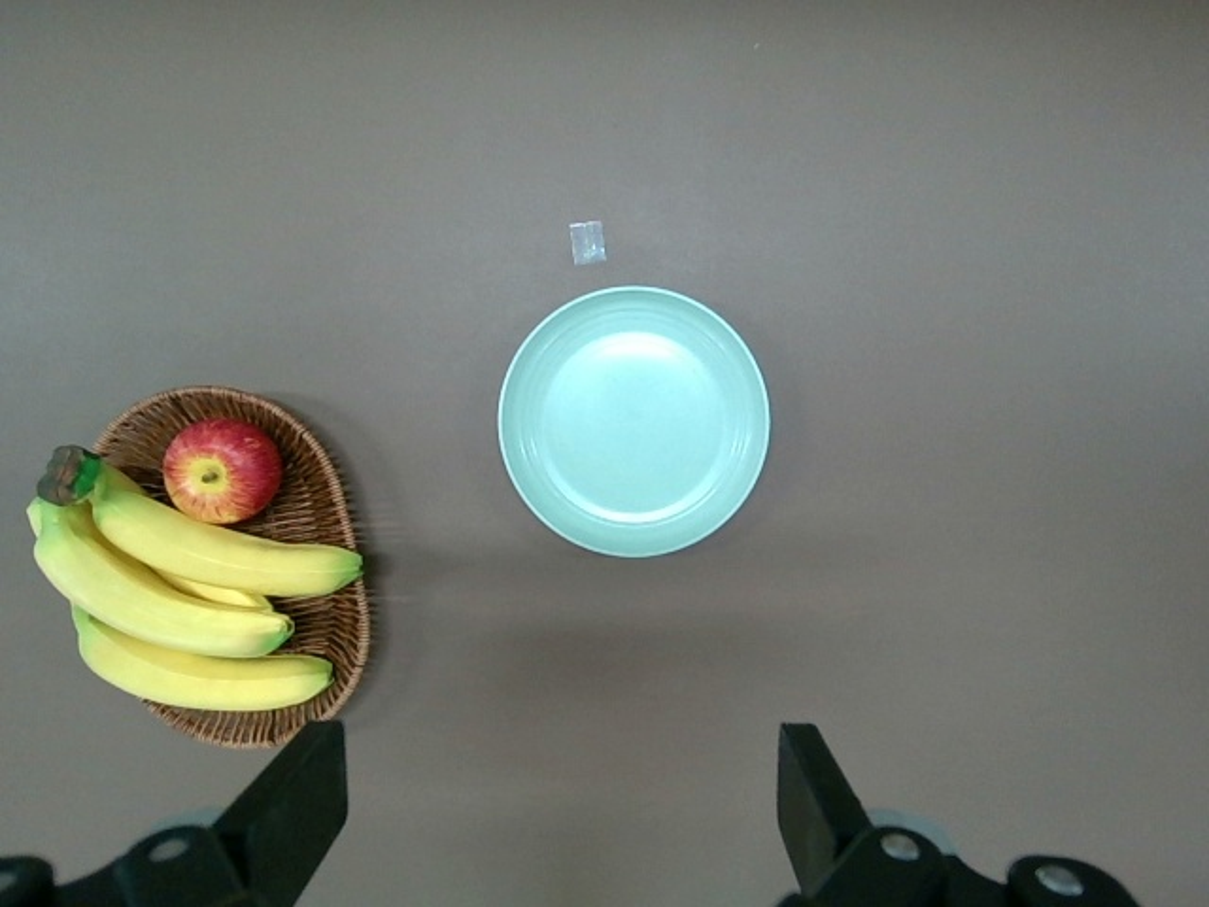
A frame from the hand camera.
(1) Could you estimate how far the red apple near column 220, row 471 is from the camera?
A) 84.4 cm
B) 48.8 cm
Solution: B)
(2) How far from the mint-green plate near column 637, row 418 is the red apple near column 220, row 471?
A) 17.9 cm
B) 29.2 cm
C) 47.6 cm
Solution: B)
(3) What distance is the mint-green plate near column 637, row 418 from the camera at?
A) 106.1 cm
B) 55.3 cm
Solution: B)
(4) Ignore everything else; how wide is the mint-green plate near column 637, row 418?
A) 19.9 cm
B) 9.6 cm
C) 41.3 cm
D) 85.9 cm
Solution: A)
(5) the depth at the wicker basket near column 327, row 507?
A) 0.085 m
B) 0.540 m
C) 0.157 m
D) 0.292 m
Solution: B)
